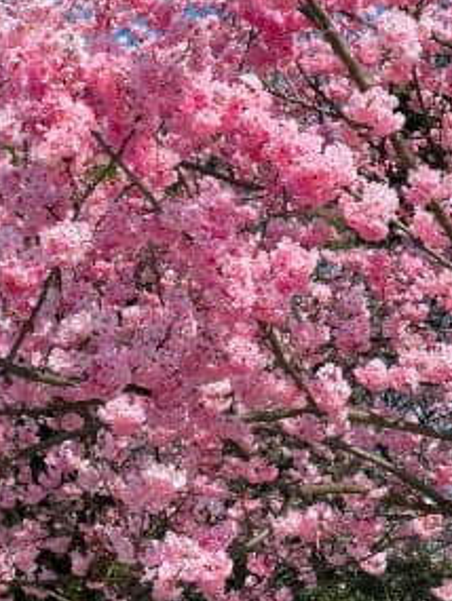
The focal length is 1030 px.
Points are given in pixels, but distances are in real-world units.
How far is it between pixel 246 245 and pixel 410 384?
1920 mm

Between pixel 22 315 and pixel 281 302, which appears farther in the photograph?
pixel 22 315

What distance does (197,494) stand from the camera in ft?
18.2

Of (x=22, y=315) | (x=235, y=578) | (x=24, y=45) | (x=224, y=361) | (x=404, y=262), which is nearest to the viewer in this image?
(x=24, y=45)

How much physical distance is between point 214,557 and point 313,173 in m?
2.12

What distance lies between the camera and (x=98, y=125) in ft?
11.5

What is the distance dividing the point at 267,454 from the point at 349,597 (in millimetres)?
4177

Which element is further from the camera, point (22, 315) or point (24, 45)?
point (22, 315)

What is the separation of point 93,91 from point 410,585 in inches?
293

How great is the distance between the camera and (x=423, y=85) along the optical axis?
6714mm

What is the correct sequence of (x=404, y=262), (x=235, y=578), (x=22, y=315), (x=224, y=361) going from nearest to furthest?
(x=224, y=361), (x=22, y=315), (x=404, y=262), (x=235, y=578)

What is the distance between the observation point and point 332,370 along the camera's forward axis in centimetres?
400

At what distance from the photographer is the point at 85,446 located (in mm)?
7064

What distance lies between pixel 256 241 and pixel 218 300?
0.46 m

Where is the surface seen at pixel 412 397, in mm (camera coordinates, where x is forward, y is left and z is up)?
(8001, -1416, -731)

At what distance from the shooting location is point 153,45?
354 centimetres

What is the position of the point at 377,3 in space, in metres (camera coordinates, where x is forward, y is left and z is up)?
(5.26, -0.78, 1.53)

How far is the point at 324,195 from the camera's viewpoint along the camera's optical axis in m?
3.42

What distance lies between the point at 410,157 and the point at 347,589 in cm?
764

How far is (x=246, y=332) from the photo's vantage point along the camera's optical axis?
370 centimetres

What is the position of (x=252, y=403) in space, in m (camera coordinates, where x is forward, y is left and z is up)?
(4.11, -0.10, -0.40)

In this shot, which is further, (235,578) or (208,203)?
(235,578)

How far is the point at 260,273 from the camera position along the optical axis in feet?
11.7
